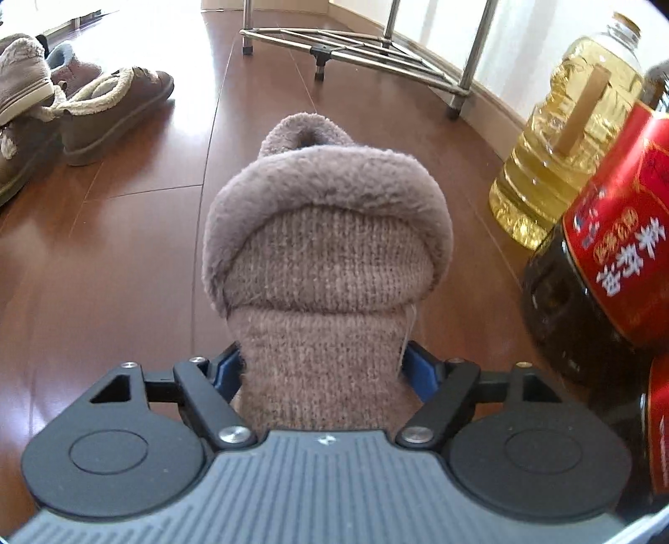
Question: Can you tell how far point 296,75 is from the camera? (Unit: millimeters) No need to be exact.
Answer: 489

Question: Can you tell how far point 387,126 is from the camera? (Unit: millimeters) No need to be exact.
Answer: 406

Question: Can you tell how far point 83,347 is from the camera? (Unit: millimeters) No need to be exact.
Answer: 173

